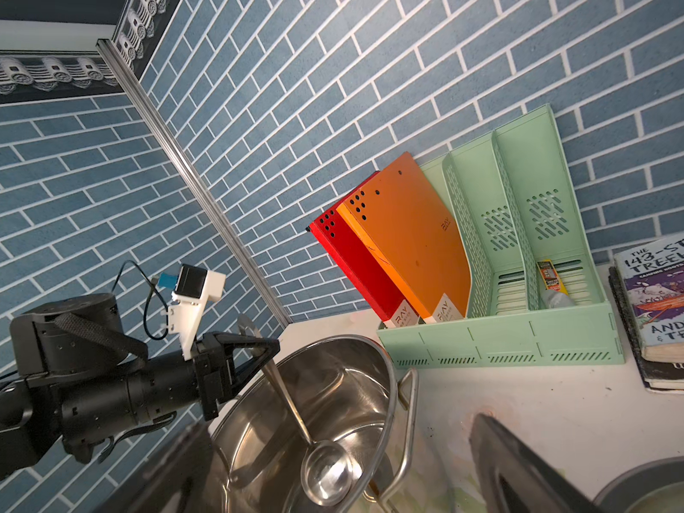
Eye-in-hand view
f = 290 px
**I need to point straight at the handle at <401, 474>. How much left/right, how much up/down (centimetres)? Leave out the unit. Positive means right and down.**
[5.2, 14.6]

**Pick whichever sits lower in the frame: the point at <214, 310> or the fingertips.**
the fingertips

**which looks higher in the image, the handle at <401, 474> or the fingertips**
the fingertips

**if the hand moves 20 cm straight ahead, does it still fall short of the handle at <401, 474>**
nope

